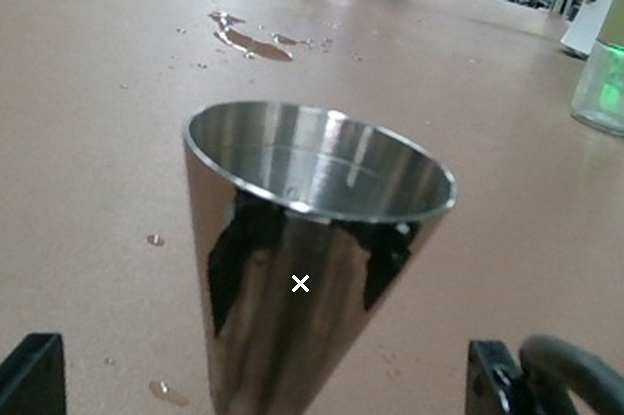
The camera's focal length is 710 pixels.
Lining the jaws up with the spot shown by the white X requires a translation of 0.9 cm right and 4.1 cm up.
